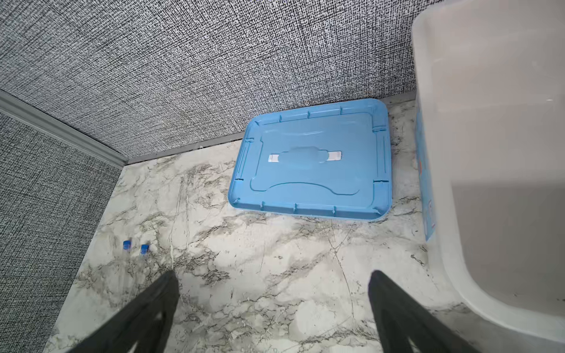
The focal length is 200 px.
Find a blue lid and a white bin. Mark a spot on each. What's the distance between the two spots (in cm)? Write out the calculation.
Blue lid: at (312, 163), depth ≈ 41.9 cm
White bin: at (489, 47), depth ≈ 26.8 cm
Gap across the image ≈ 25.5 cm
Depth gap = 41.9 - 26.8 = 15.1 cm
Total distance = √(gap across the image² + depth gap²) = √(25.5² + 15.1²) = 29.6 cm
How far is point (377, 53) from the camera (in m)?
0.376
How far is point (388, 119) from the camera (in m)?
0.378
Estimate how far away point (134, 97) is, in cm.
52.6
